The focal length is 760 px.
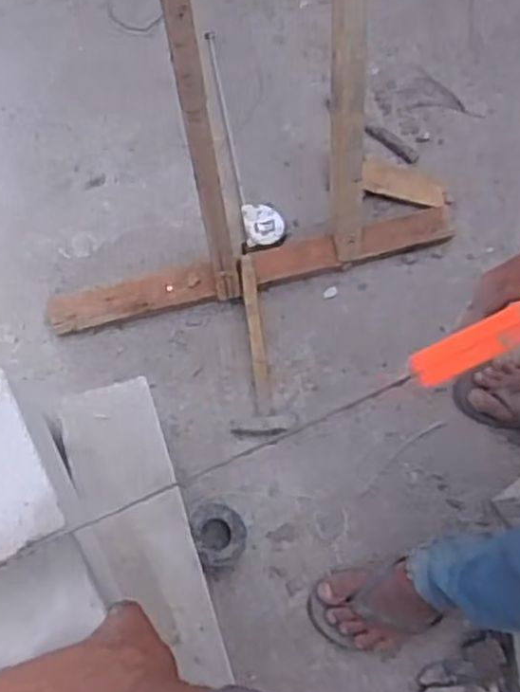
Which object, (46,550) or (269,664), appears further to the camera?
(269,664)

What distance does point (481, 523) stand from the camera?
121.3cm

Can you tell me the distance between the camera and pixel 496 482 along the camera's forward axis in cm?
124.3

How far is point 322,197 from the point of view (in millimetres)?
1322

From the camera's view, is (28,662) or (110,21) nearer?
(28,662)

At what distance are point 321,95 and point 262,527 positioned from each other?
0.759 metres

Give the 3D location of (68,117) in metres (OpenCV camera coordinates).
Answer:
(-0.341, -0.408, 1.296)

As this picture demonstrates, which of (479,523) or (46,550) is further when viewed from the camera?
(479,523)

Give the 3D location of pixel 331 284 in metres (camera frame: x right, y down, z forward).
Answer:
(0.112, -0.104, 1.298)

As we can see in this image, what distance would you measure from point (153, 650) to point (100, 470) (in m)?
0.282

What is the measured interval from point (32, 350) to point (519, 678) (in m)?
0.844

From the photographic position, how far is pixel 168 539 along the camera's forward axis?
2.502 ft

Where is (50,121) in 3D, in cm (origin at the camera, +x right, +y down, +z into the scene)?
(-37.1, -39.8, 128.5)

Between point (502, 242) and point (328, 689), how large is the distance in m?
0.760

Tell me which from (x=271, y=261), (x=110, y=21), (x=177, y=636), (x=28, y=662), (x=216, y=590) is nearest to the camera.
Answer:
(x=28, y=662)

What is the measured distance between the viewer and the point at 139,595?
28.93 inches

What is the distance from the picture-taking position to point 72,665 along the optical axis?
496 millimetres

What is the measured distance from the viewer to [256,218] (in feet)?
4.176

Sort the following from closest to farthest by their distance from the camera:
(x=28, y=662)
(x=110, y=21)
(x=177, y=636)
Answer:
(x=28, y=662) → (x=177, y=636) → (x=110, y=21)

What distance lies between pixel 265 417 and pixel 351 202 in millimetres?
371

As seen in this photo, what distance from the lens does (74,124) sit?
129.2 centimetres

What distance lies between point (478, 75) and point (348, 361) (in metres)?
0.602

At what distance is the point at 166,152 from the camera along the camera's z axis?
129.8cm
